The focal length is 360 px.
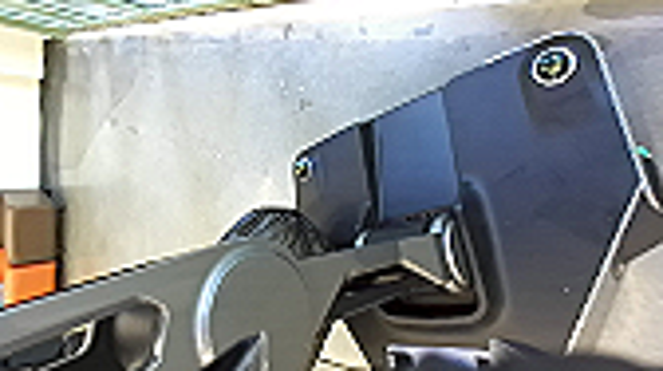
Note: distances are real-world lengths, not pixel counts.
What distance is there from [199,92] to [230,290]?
1.603 meters

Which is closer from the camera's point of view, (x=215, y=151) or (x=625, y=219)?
(x=625, y=219)

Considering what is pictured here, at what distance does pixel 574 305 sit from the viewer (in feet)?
1.602

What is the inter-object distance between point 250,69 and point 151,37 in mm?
987

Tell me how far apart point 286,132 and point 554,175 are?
94.4 centimetres

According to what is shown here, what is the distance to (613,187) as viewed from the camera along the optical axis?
46.0cm

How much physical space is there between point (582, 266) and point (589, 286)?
2.7cm

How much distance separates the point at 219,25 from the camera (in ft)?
5.094

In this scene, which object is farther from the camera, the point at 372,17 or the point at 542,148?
the point at 372,17

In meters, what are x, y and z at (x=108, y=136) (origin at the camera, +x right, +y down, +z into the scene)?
(-1.586, -0.354, 2.542)

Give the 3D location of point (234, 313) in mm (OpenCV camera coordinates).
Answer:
(-74, 100, 276)

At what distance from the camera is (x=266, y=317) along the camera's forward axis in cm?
29.7

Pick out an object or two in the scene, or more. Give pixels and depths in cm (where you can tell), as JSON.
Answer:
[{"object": "brown box", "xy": [29, 226]}, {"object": "orange block", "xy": [29, 282]}, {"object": "pale floor", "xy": [167, 148], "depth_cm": 193.0}]

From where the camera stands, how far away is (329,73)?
114.3 cm

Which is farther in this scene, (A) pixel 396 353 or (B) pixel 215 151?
(B) pixel 215 151

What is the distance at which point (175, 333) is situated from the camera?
0.813 ft

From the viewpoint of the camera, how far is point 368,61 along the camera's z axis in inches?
40.98

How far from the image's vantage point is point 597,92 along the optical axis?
476mm
